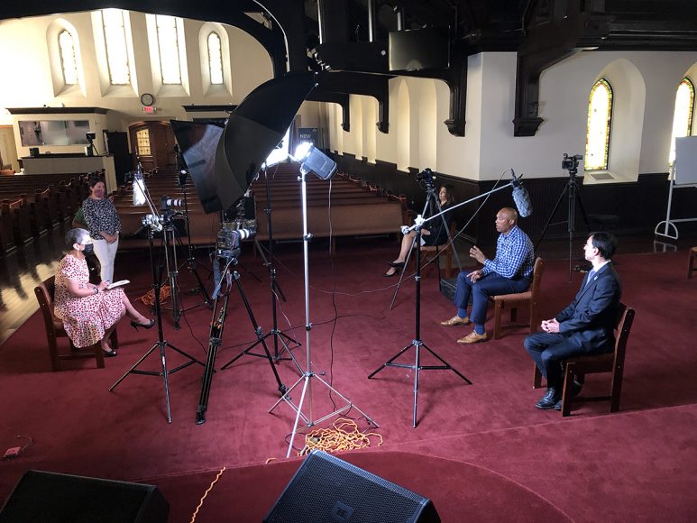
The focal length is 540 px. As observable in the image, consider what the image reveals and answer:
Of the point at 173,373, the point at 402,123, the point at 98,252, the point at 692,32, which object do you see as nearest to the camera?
the point at 173,373

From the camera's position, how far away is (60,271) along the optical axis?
13.4 ft

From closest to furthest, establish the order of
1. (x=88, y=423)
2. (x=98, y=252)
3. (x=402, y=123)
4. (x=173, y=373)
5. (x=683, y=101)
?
(x=88, y=423) < (x=173, y=373) < (x=98, y=252) < (x=683, y=101) < (x=402, y=123)

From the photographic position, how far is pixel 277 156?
3.28 m

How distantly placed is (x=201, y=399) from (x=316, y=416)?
0.75 metres

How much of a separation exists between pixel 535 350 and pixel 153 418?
2573mm

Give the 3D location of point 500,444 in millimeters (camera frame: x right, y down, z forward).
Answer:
(790, 946, 2787)

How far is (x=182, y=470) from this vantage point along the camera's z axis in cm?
297

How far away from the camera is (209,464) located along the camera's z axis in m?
3.02

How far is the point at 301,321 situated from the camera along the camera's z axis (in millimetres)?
5176

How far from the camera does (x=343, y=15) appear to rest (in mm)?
7402

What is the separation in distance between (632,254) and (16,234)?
9.40m

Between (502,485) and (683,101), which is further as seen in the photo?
(683,101)

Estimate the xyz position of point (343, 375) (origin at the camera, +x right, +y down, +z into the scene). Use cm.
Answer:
(-3, 86, 405)

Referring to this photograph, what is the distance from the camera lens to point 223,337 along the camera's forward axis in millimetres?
4812

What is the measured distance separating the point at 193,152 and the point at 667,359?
3814mm

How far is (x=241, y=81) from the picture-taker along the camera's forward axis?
61.4 feet

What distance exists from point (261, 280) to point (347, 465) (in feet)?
15.8

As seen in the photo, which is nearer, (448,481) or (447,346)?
(448,481)

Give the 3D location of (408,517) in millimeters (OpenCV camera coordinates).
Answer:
(183, 773, 1626)

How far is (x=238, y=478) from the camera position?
2.46m

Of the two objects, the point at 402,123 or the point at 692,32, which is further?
the point at 402,123

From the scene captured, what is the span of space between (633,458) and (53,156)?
17370mm
